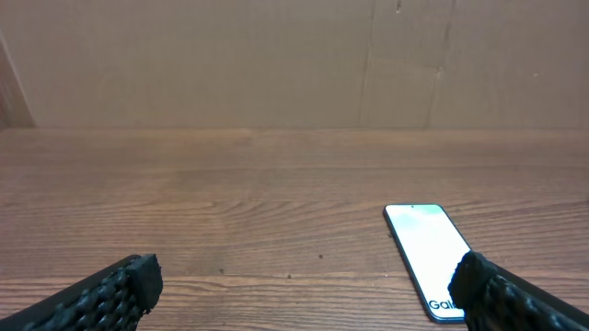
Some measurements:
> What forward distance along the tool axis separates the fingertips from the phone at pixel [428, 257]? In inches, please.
Roughly 6.5 inches.
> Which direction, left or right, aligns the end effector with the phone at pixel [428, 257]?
The answer is right.
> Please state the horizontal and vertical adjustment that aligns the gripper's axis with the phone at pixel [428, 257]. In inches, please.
Move the gripper 5.4 inches right and 5.8 inches down.
